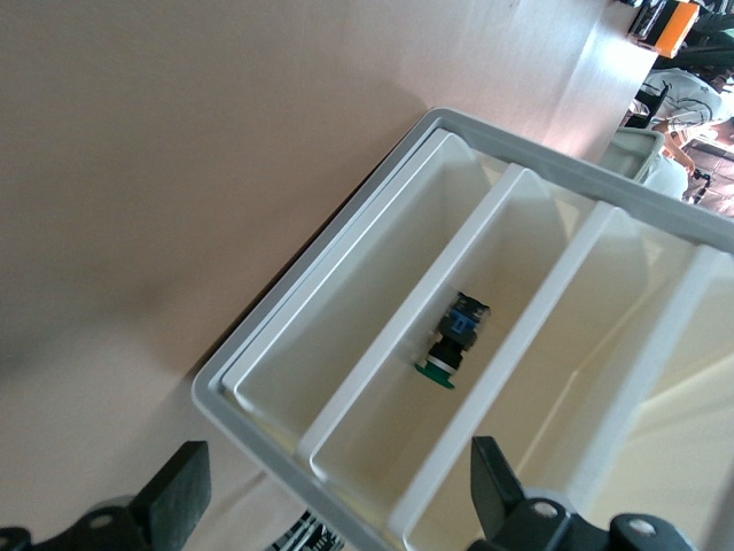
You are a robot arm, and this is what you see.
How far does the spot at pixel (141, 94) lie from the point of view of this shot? 0.166 m.
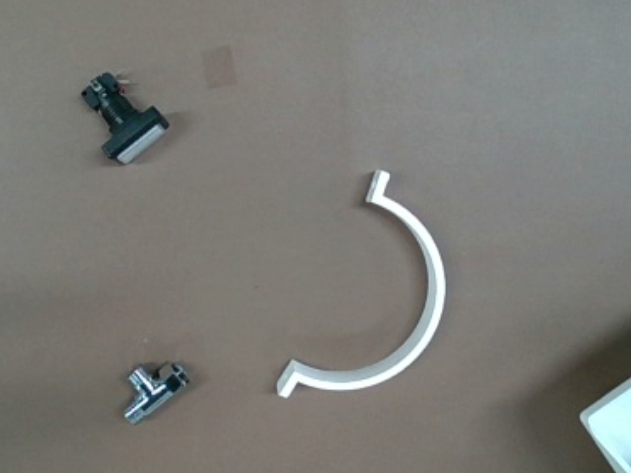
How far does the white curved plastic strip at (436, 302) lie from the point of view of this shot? 0.527 m.
